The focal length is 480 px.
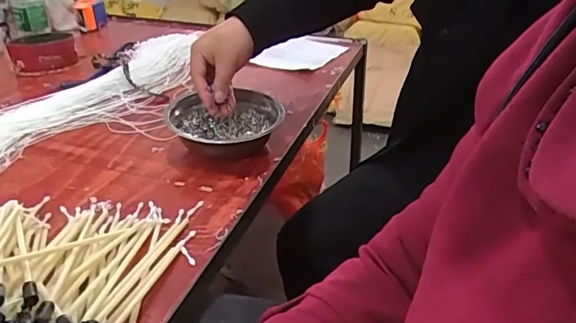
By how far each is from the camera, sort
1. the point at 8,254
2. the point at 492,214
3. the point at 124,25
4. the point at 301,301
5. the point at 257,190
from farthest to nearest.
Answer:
the point at 124,25, the point at 257,190, the point at 8,254, the point at 301,301, the point at 492,214

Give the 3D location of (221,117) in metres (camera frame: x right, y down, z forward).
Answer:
(-0.099, -0.065, 0.719)

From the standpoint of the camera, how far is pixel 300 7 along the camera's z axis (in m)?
0.73

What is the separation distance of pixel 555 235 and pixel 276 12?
60.0cm

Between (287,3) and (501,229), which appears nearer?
(501,229)

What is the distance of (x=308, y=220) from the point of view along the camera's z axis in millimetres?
766

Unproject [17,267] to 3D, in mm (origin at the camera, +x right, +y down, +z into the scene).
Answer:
(-228, 90, 407)

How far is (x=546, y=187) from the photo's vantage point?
7.21 inches

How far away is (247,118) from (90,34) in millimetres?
631

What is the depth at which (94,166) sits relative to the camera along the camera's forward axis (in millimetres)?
636

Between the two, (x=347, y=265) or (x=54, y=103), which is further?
(x=54, y=103)

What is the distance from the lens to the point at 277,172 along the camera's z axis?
2.081 ft

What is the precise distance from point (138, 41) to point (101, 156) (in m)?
0.51

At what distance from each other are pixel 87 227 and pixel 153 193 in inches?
3.75

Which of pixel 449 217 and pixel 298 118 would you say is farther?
pixel 298 118

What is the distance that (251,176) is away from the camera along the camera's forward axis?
2.032ft

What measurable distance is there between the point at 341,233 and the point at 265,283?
0.47m

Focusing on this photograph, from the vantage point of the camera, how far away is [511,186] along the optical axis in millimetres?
217

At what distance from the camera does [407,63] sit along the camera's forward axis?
8.417 feet

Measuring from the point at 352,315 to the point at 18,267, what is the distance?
28.1 centimetres

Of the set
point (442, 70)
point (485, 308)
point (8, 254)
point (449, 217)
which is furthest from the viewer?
point (442, 70)

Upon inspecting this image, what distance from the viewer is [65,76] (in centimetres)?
92.0

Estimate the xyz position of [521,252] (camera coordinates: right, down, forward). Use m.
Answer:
(0.096, 0.037, 0.199)
